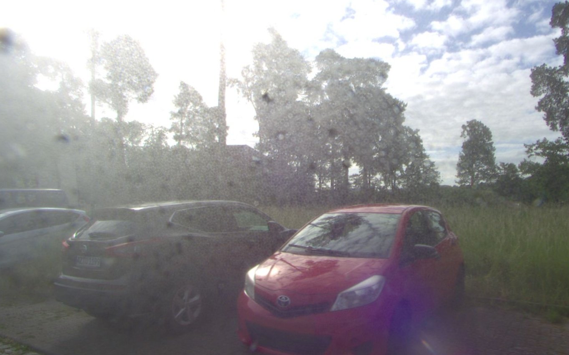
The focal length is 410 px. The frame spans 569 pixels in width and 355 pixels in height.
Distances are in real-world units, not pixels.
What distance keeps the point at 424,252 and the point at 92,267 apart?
3777 millimetres

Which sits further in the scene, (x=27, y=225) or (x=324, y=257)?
(x=27, y=225)

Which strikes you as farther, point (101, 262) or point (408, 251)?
point (101, 262)

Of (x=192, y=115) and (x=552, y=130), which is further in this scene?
(x=192, y=115)

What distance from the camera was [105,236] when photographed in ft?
16.3

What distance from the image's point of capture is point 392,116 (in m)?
49.8

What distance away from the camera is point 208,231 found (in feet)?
19.7

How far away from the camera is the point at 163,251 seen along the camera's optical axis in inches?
190

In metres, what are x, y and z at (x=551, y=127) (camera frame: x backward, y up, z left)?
(-39.56, 4.86, -26.89)

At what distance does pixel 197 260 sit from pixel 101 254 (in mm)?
1082

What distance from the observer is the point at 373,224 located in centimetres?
662

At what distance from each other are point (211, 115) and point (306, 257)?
66.8 meters

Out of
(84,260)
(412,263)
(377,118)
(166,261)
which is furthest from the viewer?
(377,118)

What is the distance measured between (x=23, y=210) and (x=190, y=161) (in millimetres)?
65778

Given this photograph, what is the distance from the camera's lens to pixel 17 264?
329 inches

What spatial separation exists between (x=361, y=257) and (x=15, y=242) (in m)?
8.65

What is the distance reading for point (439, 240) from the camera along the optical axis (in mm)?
5135

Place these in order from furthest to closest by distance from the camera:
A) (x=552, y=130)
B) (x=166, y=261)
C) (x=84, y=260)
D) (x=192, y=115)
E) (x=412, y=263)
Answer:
1. (x=192, y=115)
2. (x=552, y=130)
3. (x=84, y=260)
4. (x=166, y=261)
5. (x=412, y=263)

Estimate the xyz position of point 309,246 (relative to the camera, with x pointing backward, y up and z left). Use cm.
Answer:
(-475, -78, -29)

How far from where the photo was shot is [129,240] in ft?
15.7

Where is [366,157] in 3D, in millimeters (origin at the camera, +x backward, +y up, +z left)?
(-50445, 2321, -10270)

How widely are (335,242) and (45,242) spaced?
299 inches

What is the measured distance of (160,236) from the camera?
486 cm
